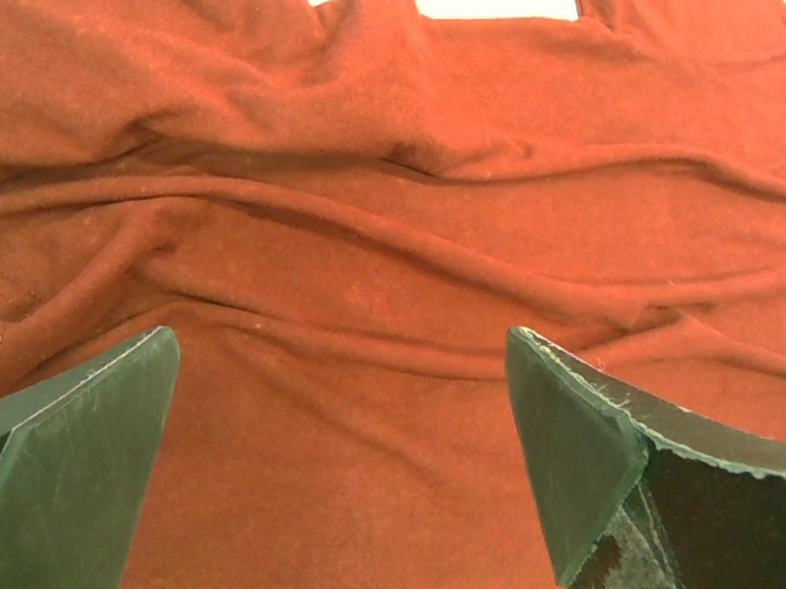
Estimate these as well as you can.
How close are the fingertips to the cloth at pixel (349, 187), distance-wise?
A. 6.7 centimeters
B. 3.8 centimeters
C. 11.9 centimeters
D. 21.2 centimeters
C.
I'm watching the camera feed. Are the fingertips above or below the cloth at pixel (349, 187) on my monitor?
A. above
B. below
B.
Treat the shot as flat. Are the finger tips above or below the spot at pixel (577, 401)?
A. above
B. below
A.
